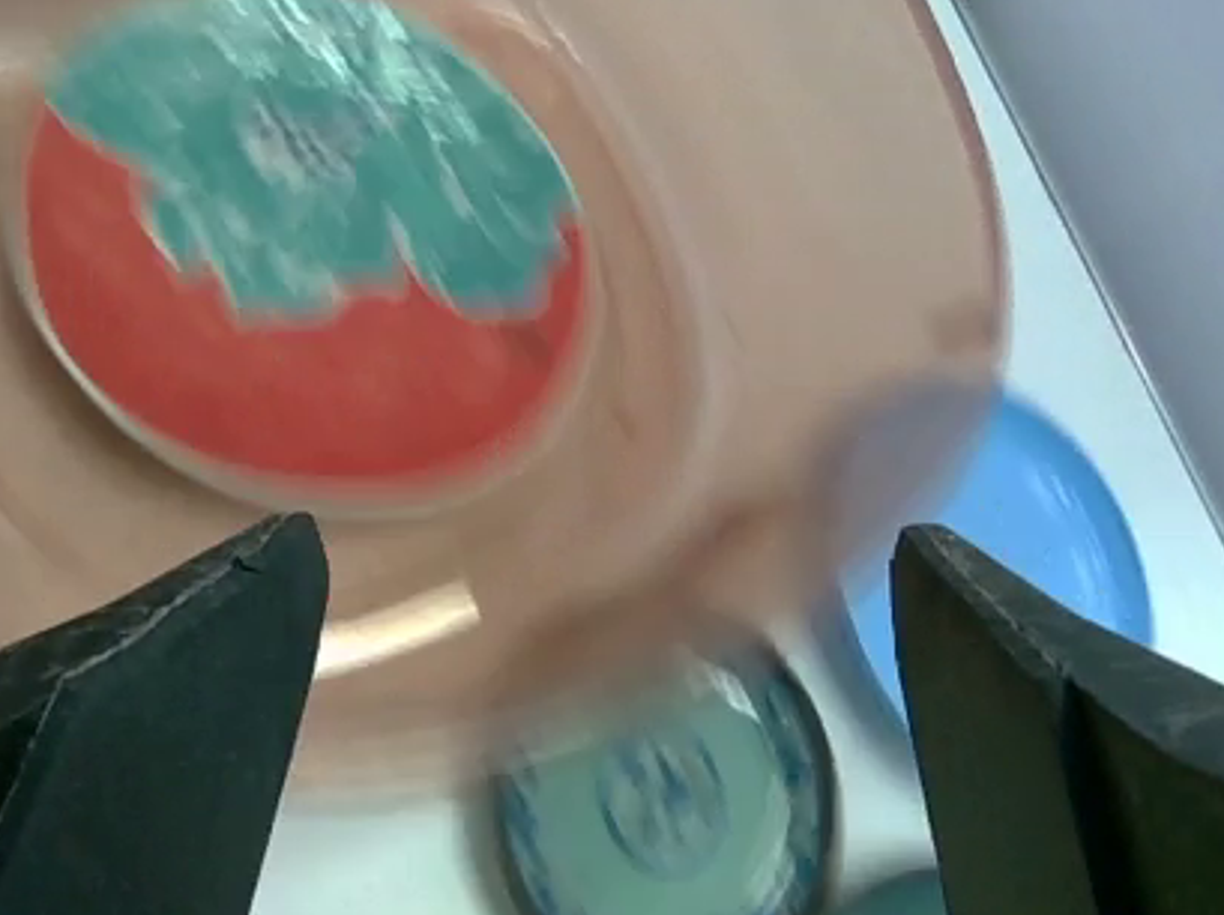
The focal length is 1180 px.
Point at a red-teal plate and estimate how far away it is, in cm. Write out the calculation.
Pixel: (303, 240)
Edges: (29, 269), (579, 208)
Apparent size = √((579 − 29)² + (269 − 208)²) = 553 px
Real size ≈ 20.6 cm
Distance = focal length × real size ÷ apparent size = 1180 × 20.6 ÷ 553 = 44.0 cm
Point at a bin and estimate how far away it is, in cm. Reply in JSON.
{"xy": [893, 255], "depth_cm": 62.4}
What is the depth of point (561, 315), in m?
0.476
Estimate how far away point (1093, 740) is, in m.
0.083
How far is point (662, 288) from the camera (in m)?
0.538
